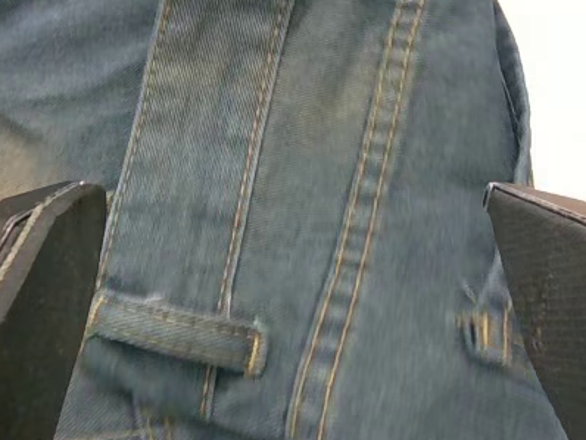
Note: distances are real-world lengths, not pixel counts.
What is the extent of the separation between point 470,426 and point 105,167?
0.459ft

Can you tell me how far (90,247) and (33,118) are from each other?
0.136 m

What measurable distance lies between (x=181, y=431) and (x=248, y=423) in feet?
0.065

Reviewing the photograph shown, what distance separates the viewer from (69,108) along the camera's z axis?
203 mm

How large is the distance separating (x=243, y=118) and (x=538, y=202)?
12.3 cm

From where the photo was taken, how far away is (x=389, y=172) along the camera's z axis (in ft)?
0.638

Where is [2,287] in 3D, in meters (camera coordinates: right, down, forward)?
(-0.033, 0.008, 0.064)

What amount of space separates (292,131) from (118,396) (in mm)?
101

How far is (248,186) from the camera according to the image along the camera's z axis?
7.59 inches

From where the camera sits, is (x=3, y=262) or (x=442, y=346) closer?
(x=3, y=262)

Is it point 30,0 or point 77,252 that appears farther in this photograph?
point 30,0

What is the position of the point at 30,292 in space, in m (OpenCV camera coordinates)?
(-0.031, 0.008, 0.067)

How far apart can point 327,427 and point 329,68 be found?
0.377 ft

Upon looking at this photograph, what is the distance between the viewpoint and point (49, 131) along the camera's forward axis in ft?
0.664

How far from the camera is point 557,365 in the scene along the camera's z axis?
0.278ft

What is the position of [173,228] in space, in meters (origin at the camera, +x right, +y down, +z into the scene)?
(-0.040, 0.003, 0.191)

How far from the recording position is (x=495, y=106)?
7.85 inches

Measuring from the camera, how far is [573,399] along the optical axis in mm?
81

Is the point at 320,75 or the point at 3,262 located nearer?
the point at 3,262

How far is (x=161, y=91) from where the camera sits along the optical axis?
0.641 feet

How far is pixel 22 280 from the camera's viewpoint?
0.066m
